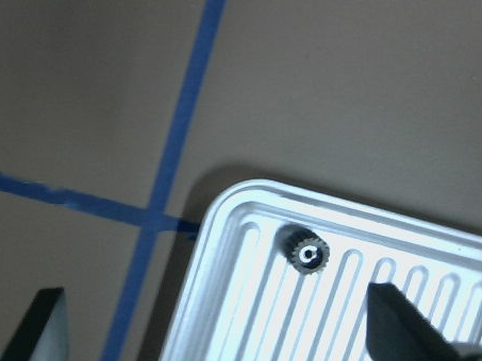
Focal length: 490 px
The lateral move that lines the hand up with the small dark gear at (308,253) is 0.057m to the right.
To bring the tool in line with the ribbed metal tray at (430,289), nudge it right.
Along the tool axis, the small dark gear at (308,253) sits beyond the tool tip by 0.097m.
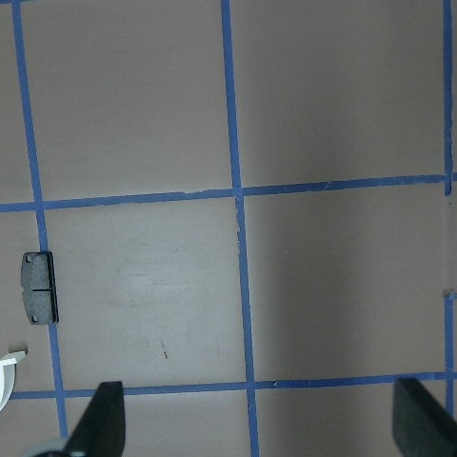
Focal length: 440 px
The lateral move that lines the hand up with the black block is 0.232m to the left.
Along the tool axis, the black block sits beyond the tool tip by 0.369m.
